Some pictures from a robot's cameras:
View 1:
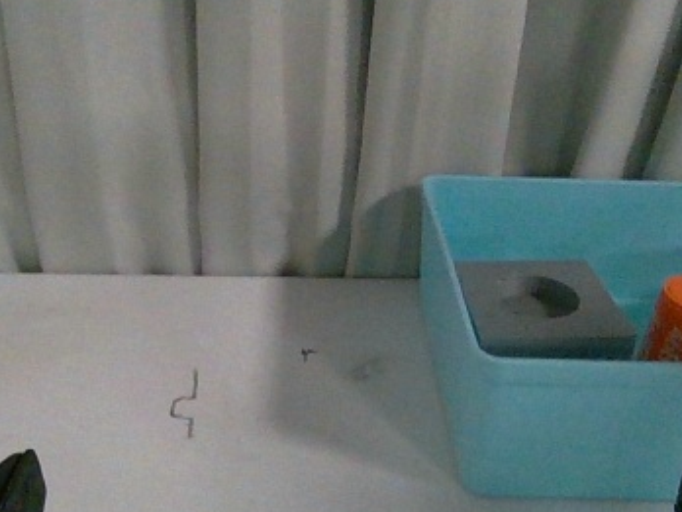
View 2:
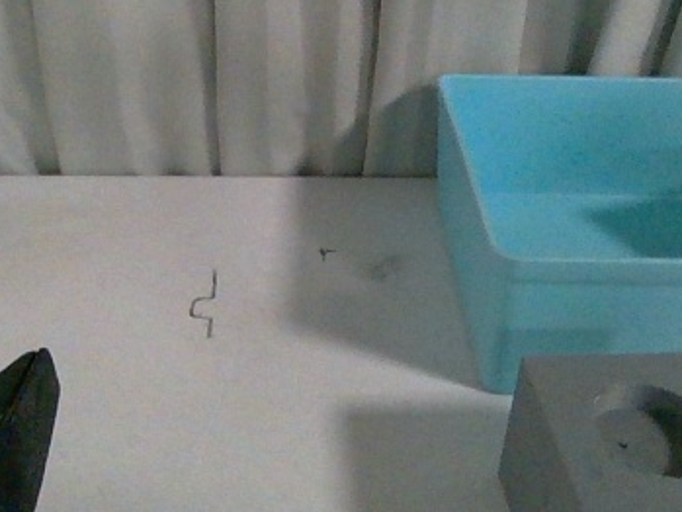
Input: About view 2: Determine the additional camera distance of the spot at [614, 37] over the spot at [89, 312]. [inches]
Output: 3.3
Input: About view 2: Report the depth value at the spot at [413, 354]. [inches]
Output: 19.2
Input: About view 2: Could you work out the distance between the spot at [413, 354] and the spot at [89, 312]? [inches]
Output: 8.3
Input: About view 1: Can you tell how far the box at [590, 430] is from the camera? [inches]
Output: 16.6
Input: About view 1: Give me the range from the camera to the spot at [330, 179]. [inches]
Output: 23.9
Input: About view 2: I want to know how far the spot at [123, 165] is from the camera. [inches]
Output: 25.0
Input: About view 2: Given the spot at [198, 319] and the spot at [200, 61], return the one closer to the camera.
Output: spot at [198, 319]
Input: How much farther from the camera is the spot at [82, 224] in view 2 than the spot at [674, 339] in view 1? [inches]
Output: 3.9
